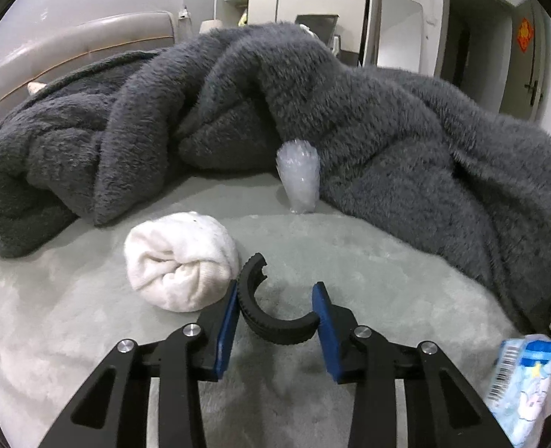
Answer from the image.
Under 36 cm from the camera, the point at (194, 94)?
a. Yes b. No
a
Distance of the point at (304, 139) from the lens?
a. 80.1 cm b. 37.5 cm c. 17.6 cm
c
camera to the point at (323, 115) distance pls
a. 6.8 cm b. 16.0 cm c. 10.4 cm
b
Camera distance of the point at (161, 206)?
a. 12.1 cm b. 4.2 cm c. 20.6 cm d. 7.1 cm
c
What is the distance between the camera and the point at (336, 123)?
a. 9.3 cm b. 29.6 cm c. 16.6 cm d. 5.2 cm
c
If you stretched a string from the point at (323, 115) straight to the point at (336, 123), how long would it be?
1.4 cm.
